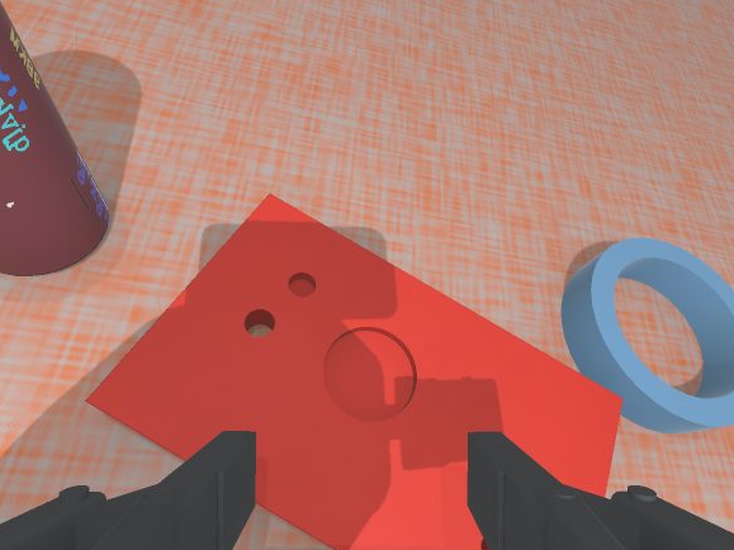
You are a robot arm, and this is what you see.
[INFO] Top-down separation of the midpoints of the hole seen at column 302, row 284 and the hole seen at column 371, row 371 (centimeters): 4.7
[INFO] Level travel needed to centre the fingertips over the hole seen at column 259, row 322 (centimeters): 6.6
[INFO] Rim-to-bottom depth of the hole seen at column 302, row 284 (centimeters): 0.7
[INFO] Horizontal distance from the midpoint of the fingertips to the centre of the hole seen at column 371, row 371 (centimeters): 4.0
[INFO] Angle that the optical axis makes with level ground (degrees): 59
